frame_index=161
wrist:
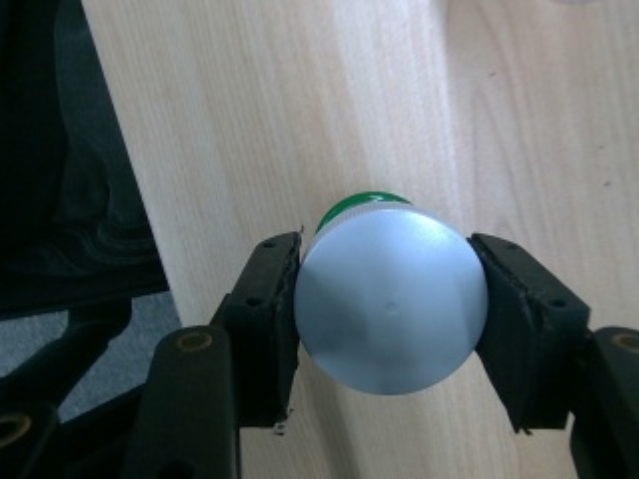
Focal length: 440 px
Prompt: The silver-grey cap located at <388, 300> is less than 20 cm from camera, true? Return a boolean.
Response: true

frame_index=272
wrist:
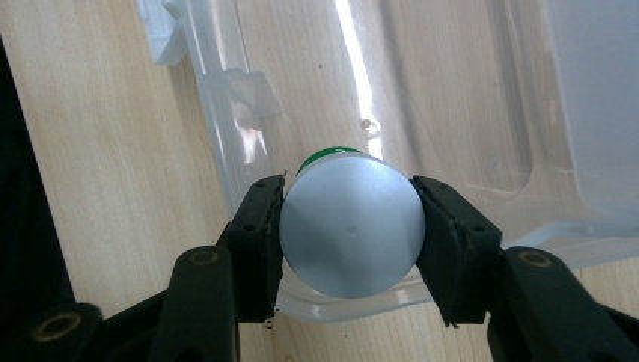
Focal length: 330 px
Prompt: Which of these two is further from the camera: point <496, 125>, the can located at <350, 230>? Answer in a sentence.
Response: Of point <496, 125> and the can located at <350, 230>, the camera is farther from point <496, 125>.

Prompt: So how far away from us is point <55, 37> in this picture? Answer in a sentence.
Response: The estimated depth of point <55, 37> from the camera is 21.6 cm.

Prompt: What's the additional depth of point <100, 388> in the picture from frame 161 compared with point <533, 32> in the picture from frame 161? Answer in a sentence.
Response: Relative to the camera, point <100, 388> in the picture from frame 161 is deeper than point <533, 32> in the picture from frame 161 by 68.9 cm.

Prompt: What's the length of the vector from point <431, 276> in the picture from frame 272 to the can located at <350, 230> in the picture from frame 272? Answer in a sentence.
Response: The vector from point <431, 276> in the picture from frame 272 to the can located at <350, 230> in the picture from frame 272 has a length of 2.4 cm.

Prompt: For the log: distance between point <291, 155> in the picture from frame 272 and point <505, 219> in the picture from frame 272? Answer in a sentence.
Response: The segment joining point <291, 155> in the picture from frame 272 and point <505, 219> in the picture from frame 272 has a length of 15.5 cm.

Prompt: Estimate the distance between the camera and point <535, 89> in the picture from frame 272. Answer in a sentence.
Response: The camera is separated from point <535, 89> in the picture from frame 272 by 22.2 cm.

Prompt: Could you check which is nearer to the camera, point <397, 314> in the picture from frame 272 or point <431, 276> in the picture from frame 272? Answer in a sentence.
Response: Measured from the camera, the closer of point <397, 314> in the picture from frame 272 and point <431, 276> in the picture from frame 272 is point <431, 276> in the picture from frame 272.

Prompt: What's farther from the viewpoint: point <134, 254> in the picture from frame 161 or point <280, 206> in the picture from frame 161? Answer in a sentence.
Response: Between point <134, 254> in the picture from frame 161 and point <280, 206> in the picture from frame 161, the one lying at greater depth is point <134, 254> in the picture from frame 161.

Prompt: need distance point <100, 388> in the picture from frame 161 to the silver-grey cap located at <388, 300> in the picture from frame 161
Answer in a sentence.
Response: The estimated distance from the silver-grey cap located at <388, 300> in the picture from frame 161 to point <100, 388> in the picture from frame 161 is 90.7 cm.

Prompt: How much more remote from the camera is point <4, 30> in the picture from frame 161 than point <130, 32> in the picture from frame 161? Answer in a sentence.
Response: The offset in depth of point <4, 30> in the picture from frame 161 relative to point <130, 32> in the picture from frame 161 is 6.3 cm.

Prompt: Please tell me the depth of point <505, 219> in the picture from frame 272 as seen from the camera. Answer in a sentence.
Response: Point <505, 219> in the picture from frame 272 has a depth from the camera of 22.7 cm.

